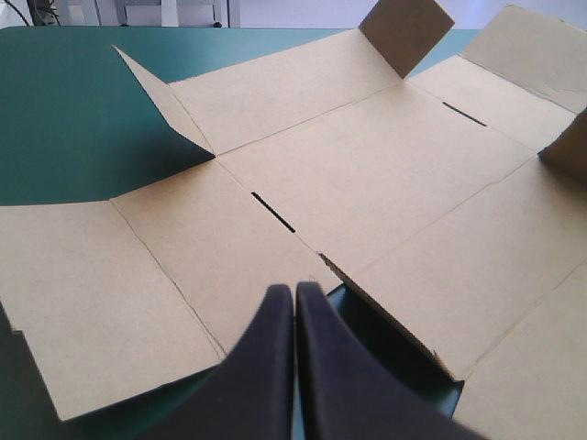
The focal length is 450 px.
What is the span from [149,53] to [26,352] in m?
0.435

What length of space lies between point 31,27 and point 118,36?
0.123 meters

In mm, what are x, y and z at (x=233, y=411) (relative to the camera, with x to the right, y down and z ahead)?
(-8, 30, 65)

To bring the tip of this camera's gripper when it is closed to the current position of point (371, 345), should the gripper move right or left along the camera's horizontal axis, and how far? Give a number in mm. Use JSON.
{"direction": "right", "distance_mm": 52}

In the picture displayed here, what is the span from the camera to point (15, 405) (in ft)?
0.850

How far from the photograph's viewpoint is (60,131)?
46.1 centimetres

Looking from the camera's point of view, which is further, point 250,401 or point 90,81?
point 90,81

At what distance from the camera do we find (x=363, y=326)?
310 millimetres

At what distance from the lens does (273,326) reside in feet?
0.303

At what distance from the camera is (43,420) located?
0.251 meters

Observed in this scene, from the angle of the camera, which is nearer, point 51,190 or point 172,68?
point 51,190

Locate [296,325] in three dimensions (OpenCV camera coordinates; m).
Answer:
(0.002, 0.029, 0.101)

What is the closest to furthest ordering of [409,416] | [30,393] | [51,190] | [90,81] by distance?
[409,416], [30,393], [51,190], [90,81]

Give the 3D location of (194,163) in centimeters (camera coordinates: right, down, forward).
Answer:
(-9.0, -3.2, 43.2)

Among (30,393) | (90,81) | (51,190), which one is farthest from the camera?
(90,81)

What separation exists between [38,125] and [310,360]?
0.475 meters

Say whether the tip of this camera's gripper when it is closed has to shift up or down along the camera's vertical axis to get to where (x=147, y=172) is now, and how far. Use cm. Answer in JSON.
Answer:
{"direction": "up", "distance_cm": 5.4}

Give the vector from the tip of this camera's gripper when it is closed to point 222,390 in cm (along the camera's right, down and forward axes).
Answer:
(-1.2, -0.1, -4.8)

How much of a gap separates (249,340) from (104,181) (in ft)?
1.183

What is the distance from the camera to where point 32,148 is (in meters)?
0.436

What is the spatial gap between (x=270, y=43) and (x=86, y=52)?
0.246 metres

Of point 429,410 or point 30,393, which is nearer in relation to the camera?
point 429,410

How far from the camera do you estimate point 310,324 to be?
0.308ft

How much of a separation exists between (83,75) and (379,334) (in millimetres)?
460

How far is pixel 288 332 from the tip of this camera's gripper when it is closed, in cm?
2.8

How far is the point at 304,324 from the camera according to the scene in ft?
0.313

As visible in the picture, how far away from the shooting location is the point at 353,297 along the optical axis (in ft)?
1.073
